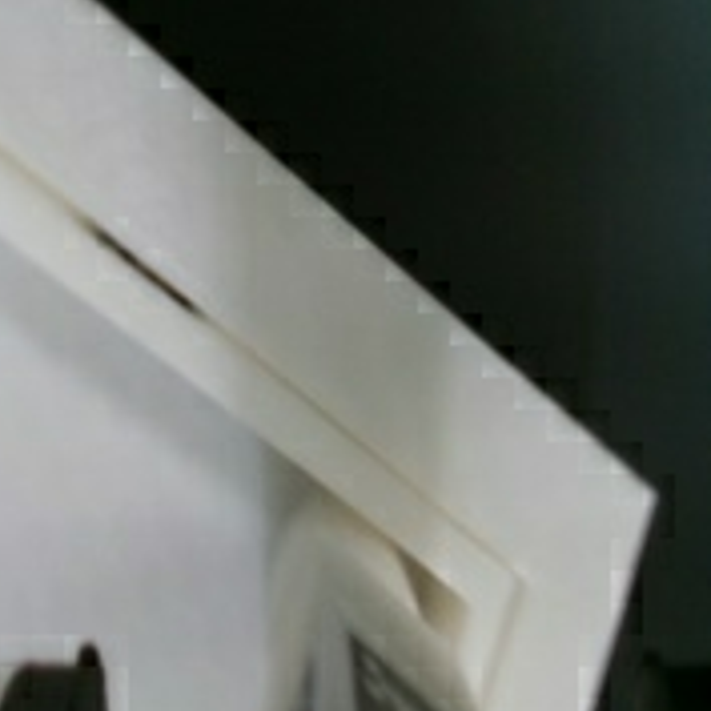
**The spot at (331, 387) vs the spot at (138, 608): is the first one farther from the camera? True or false?**
false

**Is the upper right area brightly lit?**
No, it's very dark.

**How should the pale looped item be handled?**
Grip it gently and ease it away from the white edge without scraping.

**How far away does the spot at (58, 178) sit from the point where this was shot (mm)? Leave out the unit.**
112

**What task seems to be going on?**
Unclear; perhaps handling something by a white frame

**Give me the range from the camera to the white panel @ (114, 451). Answer in mm. Leave out the unit.**
141

